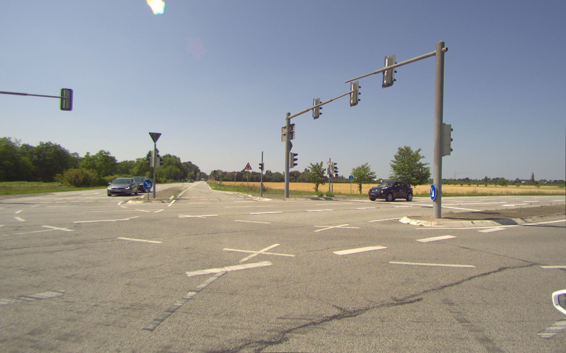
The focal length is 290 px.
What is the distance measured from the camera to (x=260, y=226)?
28.1 ft

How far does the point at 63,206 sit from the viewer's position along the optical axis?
1304 cm

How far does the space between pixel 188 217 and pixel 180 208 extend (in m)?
3.29

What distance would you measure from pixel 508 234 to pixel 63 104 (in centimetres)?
2370

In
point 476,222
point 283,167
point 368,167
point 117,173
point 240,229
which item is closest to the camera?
point 240,229

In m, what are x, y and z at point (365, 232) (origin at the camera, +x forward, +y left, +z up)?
(7.96, -2.19, -1.42)

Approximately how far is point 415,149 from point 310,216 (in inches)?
1605

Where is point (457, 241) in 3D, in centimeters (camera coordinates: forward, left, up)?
(719, -426, -149)

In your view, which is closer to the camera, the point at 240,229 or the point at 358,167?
the point at 240,229

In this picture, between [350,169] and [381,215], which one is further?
[350,169]

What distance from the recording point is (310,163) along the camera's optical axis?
51.4m

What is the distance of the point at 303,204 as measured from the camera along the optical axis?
15.9m

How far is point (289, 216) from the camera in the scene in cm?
1066

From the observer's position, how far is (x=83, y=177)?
52.3 m

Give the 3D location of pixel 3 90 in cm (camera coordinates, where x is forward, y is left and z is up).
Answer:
(1689, 1640, 496)

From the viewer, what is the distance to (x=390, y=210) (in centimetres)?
1348

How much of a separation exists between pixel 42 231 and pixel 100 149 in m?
65.3

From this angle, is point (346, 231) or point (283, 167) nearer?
point (346, 231)

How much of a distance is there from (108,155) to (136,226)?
6606 cm

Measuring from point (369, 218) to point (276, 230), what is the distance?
13.8 ft

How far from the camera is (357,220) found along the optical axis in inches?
399

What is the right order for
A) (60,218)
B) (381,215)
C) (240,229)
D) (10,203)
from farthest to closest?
(10,203)
(381,215)
(60,218)
(240,229)

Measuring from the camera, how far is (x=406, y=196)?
2340 cm
